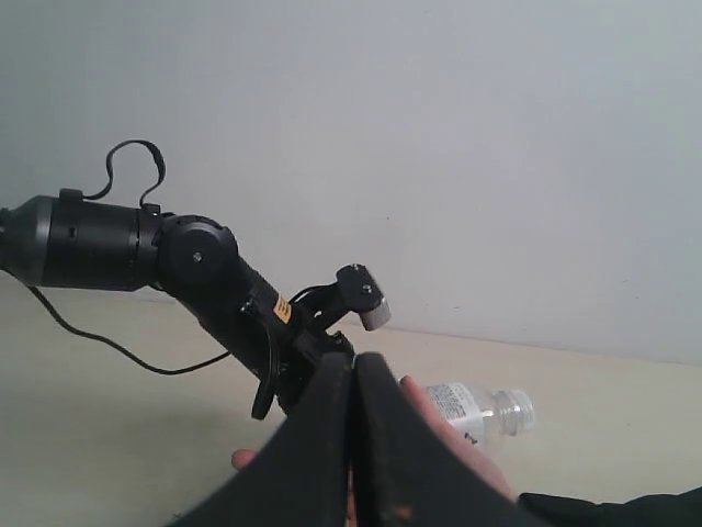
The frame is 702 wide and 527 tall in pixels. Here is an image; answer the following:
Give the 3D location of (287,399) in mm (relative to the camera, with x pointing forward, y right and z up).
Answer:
(393, -45, -114)

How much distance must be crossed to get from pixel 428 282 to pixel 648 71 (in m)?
0.33

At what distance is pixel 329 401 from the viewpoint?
9.3 centimetres

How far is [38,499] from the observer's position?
1.476 feet

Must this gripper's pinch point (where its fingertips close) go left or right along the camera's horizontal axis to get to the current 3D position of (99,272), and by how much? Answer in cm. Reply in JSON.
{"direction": "left", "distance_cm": 15.7}

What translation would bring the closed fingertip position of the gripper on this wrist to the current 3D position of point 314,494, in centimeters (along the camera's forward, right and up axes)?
(-5.4, -0.6, 0.3)

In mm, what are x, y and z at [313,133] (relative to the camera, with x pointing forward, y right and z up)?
(683, -46, 136)

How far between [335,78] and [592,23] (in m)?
0.28

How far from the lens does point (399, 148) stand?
0.65 meters

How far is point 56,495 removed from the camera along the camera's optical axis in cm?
45.4

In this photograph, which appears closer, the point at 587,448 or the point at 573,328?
the point at 587,448

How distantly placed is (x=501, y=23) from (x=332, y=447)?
583 mm

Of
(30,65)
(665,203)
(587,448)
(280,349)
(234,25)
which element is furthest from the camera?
(30,65)

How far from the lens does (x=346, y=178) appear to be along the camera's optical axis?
68.6 centimetres

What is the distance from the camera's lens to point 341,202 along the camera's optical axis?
69.8 centimetres

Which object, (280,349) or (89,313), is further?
(89,313)

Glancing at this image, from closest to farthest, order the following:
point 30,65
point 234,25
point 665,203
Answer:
point 665,203
point 234,25
point 30,65

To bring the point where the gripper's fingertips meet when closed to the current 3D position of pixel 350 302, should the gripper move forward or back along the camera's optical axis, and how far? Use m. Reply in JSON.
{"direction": "forward", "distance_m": 0.288}

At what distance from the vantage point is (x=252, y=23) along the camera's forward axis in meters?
0.67

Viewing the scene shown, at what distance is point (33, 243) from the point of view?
0.32 meters

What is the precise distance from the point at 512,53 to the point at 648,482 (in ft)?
1.40

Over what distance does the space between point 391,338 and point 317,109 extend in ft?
1.00

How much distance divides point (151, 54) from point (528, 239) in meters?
0.54

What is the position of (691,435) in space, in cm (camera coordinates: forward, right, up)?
(50.3, 31.5, -17.9)

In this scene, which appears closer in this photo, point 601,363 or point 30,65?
point 601,363

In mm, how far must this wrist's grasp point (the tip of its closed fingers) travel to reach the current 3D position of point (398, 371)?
517

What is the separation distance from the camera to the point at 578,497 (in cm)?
43.4
